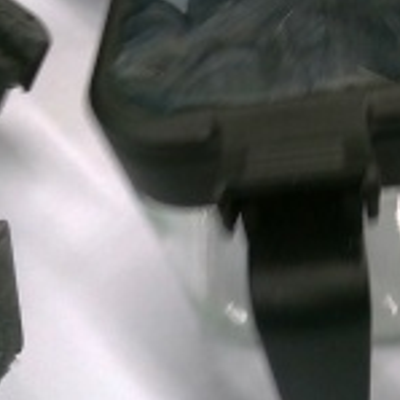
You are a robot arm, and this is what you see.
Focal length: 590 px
The depth of the point at (138, 140) is 9.6 centimeters.
Between the point at (288, 143) and the point at (111, 36), the greater distance from the camera belongs to the point at (111, 36).
Of the pair the point at (251, 159) and the point at (1, 216), the one farther out is the point at (1, 216).
The nearer to the camera, of the point at (259, 216) and the point at (218, 379), is the point at (259, 216).
As the crow flies, the point at (111, 36) to the point at (1, 216) is 12.4 centimeters.
Measured in 3D, the distance from the point at (218, 379) to the point at (288, 143) is 10.1 centimeters.
Going straight from the point at (259, 216) to the point at (138, 140) covers 3.1 centimeters.
